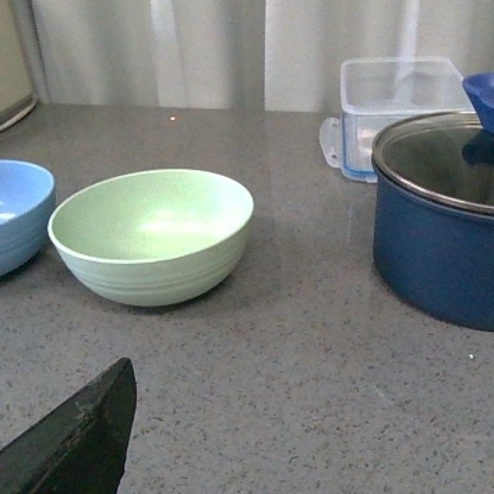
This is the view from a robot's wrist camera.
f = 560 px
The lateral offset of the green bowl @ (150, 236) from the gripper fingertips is 5.0 in to the left.
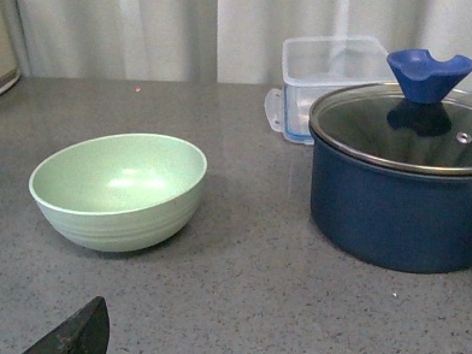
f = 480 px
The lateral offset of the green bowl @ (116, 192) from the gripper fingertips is 5.2 in to the left.
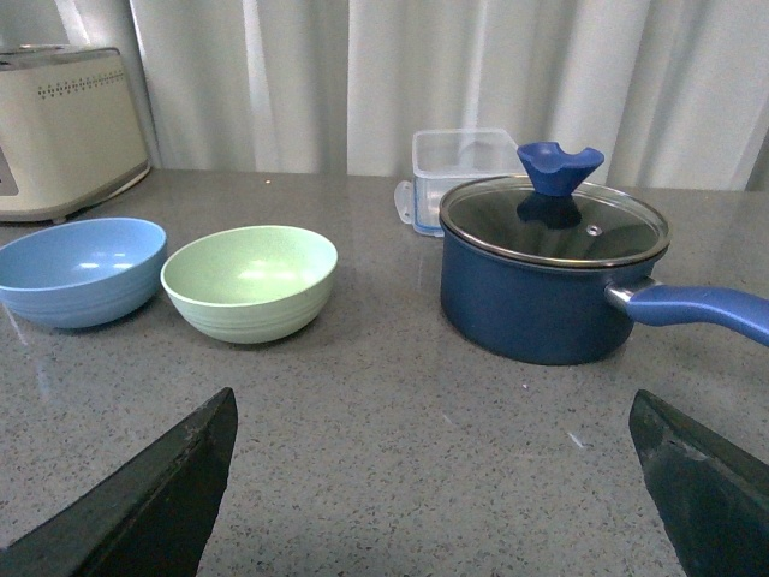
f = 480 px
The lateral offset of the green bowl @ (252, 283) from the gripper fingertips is 4.9 in to the left.
